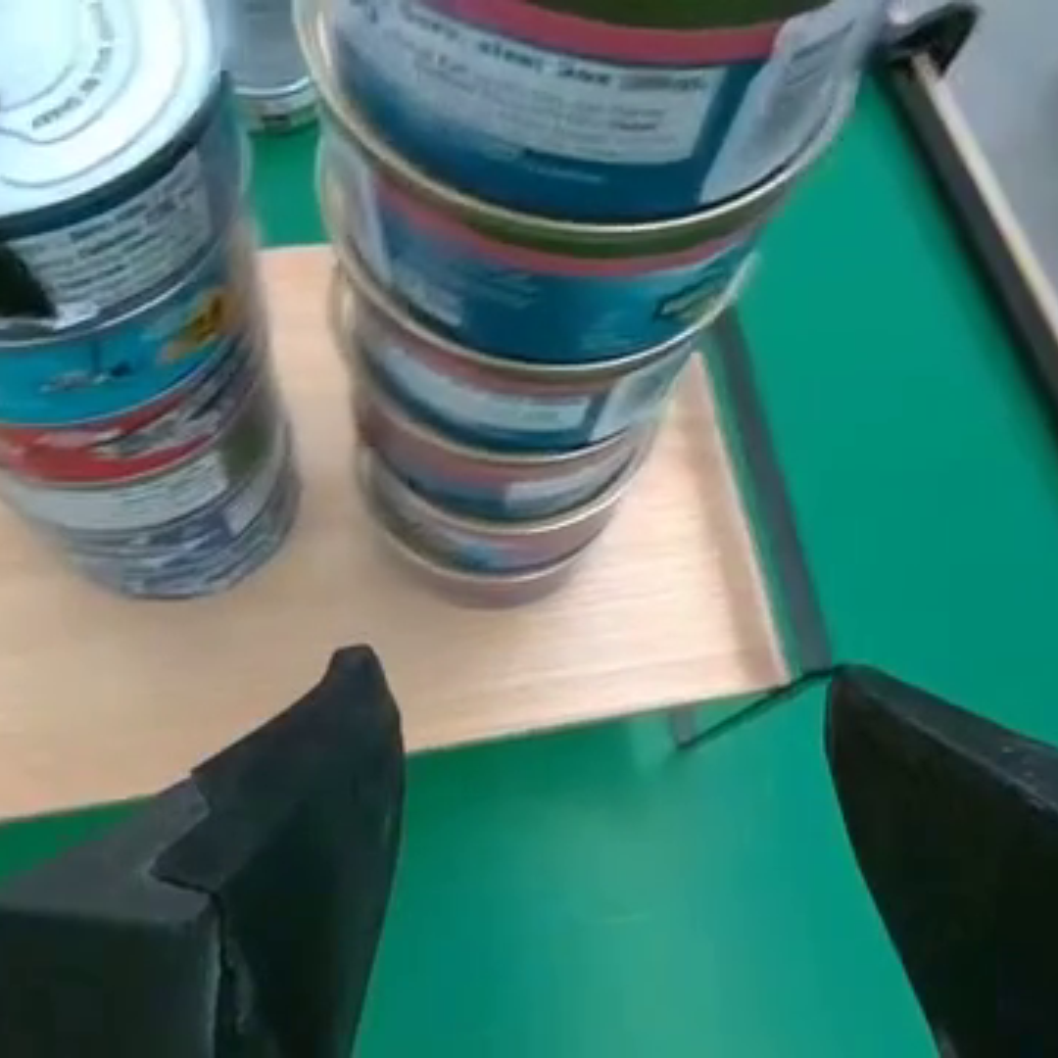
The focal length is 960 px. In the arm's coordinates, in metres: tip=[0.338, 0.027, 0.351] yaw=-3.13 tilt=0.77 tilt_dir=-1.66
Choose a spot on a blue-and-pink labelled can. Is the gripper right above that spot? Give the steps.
Blue-and-pink labelled can: pixel (509, 407)
Spot straight below the gripper: (490, 885)
Gap right in the picture ≈ -0.011 m
Gap up in the picture ≈ 0.072 m
Picture right, in the arm's axes = (cos(yaw), sin(yaw)) = (cos(-3.13), sin(-3.13)) = (-1.000, -0.012)
Picture up, in the arm's axes = (-sin(yaw), cos(yaw)) = (0.012, -1.000)
Move = gap right × picture right + gap up × picture up = -0.011 × (-1.000, -0.012) + 0.072 × (0.012, -1.000) = (0.012, -0.072) m
Target = tip + move = (0.338, 0.027) + (0.012, -0.072) = (0.350, -0.045) m
Length of the move = √(0.012² + (-0.072)²) = 0.073 m
Lined up (within 0.02 m)? 0.073 ≥ 0.02, so no
